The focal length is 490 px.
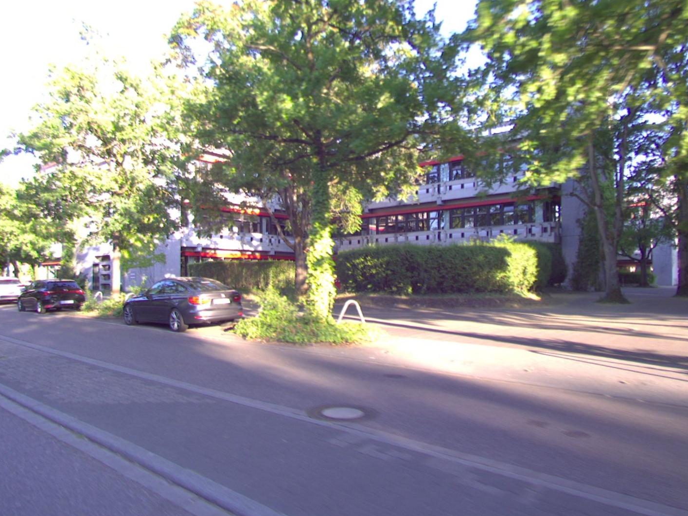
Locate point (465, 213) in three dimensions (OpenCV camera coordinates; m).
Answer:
(10.90, -3.91, 43.81)

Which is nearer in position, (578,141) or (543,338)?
(578,141)

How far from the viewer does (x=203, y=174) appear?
983 inches

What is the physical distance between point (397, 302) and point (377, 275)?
62.6 inches

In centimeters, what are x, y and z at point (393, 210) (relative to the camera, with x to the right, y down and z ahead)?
(488, -456, 4826)

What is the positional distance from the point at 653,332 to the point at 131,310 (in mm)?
14615

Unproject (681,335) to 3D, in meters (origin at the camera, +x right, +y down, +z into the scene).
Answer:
(7.94, 1.78, 11.44)

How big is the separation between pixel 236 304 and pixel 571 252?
31739mm

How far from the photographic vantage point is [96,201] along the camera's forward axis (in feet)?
67.1

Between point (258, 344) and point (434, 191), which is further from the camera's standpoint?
point (434, 191)

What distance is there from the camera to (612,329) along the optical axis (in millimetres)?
12915

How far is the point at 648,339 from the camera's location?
35.5 ft

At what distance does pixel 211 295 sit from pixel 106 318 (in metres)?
6.51

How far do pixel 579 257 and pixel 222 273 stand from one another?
87.0ft

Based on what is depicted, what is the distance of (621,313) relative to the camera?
17.4m

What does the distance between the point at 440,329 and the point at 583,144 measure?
6.65m

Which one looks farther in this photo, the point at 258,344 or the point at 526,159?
the point at 526,159

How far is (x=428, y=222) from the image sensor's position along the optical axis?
46.1 m

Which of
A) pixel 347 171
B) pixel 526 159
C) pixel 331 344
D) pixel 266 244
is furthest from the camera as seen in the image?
pixel 266 244

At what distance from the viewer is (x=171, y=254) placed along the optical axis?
4023 centimetres

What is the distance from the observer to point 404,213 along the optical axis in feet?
155

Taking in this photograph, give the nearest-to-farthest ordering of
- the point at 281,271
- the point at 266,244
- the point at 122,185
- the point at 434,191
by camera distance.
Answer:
the point at 122,185
the point at 281,271
the point at 434,191
the point at 266,244

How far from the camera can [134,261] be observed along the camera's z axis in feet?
124
